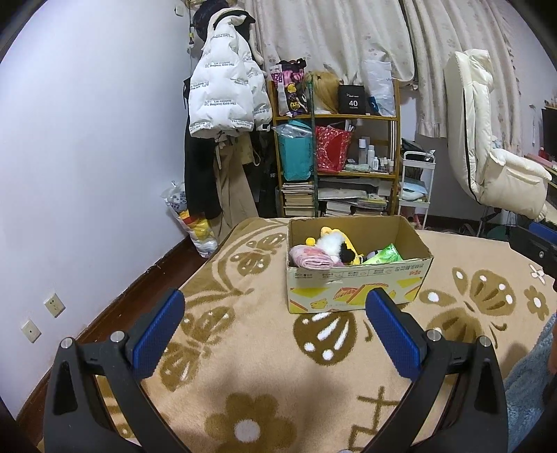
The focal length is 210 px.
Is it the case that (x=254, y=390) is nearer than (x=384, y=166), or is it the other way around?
(x=254, y=390)

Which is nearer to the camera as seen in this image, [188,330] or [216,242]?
[188,330]

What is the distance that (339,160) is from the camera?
3.603 feet

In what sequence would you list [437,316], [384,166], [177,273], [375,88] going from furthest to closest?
[177,273]
[384,166]
[375,88]
[437,316]

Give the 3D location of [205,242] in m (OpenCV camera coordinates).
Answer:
(-0.425, 0.088, 1.256)

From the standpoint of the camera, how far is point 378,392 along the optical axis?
20.8cm

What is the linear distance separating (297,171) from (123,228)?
38.83 inches

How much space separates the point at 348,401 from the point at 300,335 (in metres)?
0.138

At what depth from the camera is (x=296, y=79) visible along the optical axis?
93.5 centimetres

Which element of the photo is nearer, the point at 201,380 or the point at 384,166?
the point at 201,380

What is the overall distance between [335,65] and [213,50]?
72.0 centimetres

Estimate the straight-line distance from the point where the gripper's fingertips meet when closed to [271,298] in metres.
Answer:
0.280

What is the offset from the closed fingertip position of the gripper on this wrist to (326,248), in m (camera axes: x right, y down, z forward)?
(0.079, -0.003, 0.195)

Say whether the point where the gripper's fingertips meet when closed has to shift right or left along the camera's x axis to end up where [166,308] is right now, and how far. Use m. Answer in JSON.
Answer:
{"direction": "left", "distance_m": 0.049}

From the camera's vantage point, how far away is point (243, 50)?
0.833 meters

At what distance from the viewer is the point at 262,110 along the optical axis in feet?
3.158

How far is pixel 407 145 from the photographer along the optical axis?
3.051 ft

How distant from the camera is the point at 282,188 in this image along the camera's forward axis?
1.229 m

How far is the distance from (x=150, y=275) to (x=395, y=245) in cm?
121.8

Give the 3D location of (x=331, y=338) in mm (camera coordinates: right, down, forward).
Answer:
(91, 179, 308)

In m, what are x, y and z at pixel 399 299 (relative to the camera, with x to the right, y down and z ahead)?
(0.225, 0.131, 0.331)

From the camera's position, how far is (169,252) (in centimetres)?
123.1

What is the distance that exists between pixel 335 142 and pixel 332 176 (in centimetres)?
19.9

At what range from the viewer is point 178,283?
1158mm

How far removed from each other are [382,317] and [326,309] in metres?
0.280

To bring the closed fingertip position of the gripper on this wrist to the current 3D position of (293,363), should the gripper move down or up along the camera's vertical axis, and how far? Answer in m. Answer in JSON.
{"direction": "down", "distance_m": 0.167}

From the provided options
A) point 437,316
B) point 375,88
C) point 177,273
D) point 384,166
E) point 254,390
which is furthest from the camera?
point 177,273
